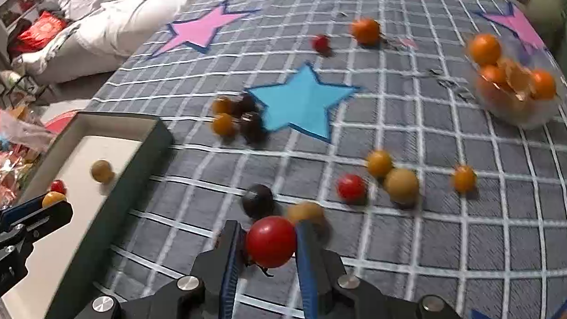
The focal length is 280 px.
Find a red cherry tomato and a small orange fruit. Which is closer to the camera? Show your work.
Red cherry tomato: at (271, 237), depth ≈ 11.0 cm
Small orange fruit: at (484, 48), depth ≈ 21.0 cm
Depths: 11.0 < 21.0
Closer: red cherry tomato
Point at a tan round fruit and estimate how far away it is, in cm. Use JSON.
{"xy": [402, 183], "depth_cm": 18.6}
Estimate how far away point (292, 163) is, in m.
0.25
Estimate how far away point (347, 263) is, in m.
0.18
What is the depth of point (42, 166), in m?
0.32
